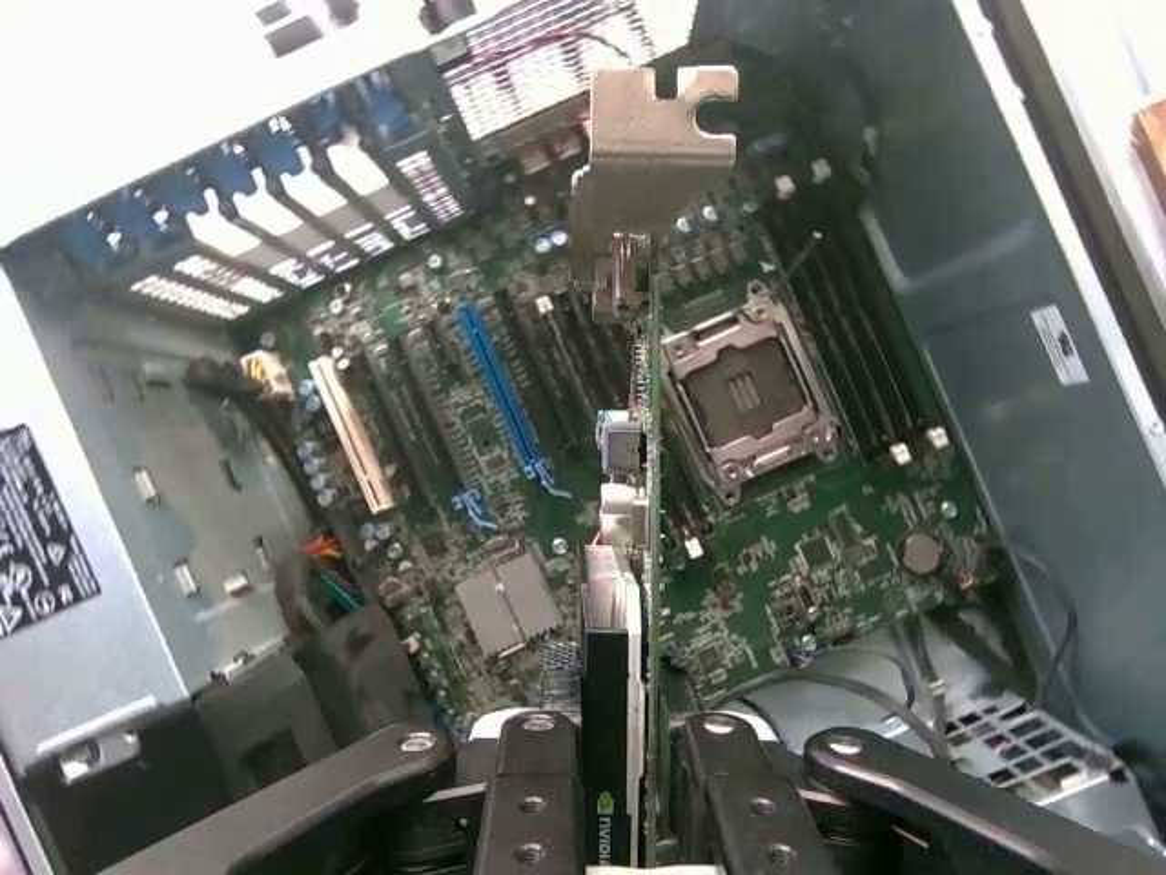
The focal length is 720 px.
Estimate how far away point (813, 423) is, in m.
0.372
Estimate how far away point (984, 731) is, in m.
0.363
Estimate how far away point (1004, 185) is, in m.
0.248
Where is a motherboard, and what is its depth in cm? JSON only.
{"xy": [447, 381], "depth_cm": 38.2}
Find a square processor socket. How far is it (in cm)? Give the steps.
Pixel: (747, 392)
Opposite edges: (711, 320), (778, 465)
Size in the image = sqrt((778 - 711)^2 + (465 - 320)^2) = 160 px
Actual size ≈ 8.3 cm
Depth = focal length * actual size / size in the image = 720 * 8.3 / 160 = 37.4 cm
